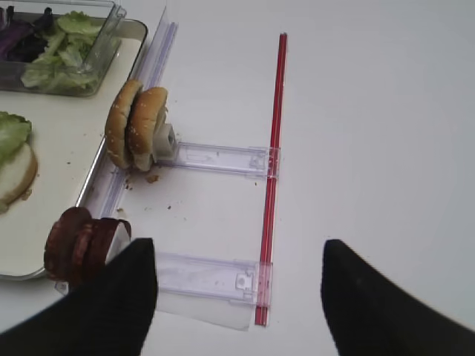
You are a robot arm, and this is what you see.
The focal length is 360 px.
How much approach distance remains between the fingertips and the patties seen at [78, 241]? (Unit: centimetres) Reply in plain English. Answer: Along the gripper's pointing direction, the patties seen at [78, 241] lie ahead of the fingertips by 15.1 centimeters.
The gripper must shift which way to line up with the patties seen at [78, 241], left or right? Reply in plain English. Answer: Measured against the claw, the patties seen at [78, 241] lie left.
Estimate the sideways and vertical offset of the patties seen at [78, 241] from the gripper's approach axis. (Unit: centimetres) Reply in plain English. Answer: To center the patties seen at [78, 241] on the tool axis, the gripper moves 12.8 centimeters left and 8.8 centimeters down.
